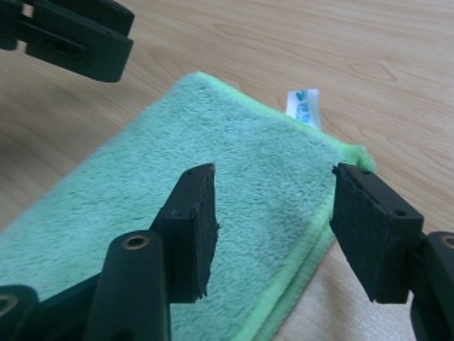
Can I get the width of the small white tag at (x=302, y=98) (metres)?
0.017 metres
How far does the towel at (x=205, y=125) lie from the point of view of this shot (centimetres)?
17.1 centimetres
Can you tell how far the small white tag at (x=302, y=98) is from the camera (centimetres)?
16.8 centimetres
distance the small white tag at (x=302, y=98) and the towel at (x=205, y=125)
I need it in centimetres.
5.6 centimetres
